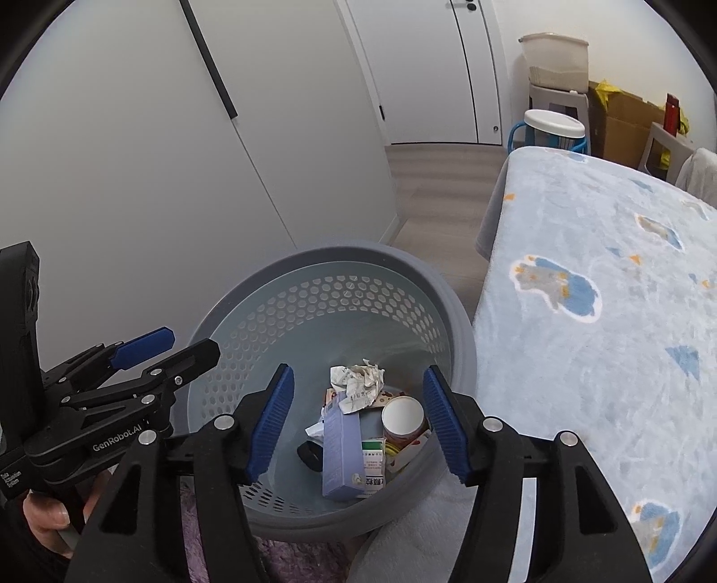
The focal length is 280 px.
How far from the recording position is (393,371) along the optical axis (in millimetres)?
370

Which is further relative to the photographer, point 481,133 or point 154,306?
point 481,133

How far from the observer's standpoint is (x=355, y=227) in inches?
31.66

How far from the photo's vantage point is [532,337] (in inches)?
6.70

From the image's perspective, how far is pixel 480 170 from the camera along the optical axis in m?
1.25

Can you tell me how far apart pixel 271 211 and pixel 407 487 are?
0.53 metres

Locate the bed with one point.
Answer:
(604, 337)

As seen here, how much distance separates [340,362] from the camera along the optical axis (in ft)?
1.30

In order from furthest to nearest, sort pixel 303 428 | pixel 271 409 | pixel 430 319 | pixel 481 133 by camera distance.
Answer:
pixel 481 133 > pixel 303 428 > pixel 430 319 > pixel 271 409

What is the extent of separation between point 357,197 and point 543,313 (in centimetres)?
70.0

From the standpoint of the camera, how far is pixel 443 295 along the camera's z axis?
191 millimetres

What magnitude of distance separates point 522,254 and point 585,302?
2.97 inches

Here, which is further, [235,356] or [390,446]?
[390,446]

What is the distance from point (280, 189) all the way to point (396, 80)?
1.47 meters

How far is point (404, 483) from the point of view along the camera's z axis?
0.386 ft

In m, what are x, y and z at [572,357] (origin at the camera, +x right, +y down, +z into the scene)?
(0.152, 0.040, 0.149)

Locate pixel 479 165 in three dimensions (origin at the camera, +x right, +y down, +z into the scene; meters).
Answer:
(0.664, -0.746, 1.286)

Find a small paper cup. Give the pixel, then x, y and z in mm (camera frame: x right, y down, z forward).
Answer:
(402, 418), at (54, 146, 318)

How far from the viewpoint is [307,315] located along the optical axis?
0.34 m
